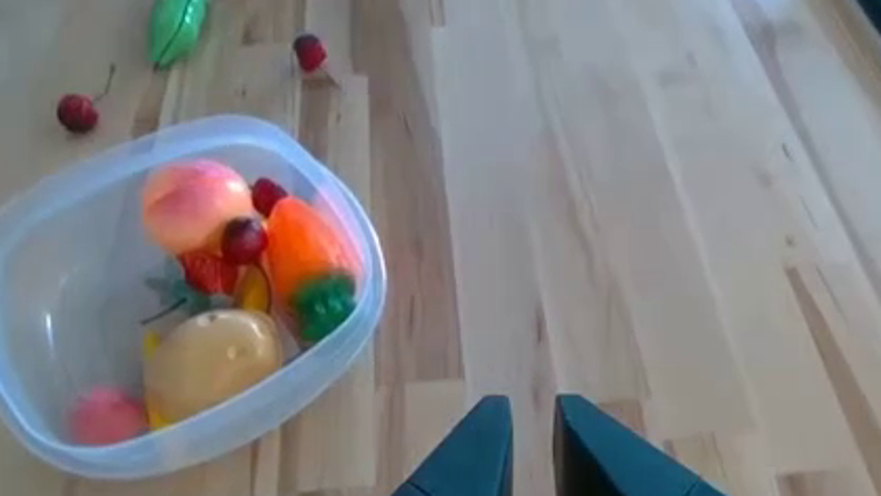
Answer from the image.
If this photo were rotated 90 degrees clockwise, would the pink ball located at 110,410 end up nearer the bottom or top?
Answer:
Top
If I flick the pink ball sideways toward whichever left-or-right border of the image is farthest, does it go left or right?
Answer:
Right
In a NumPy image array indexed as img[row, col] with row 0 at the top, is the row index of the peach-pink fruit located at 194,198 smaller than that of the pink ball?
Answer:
Yes
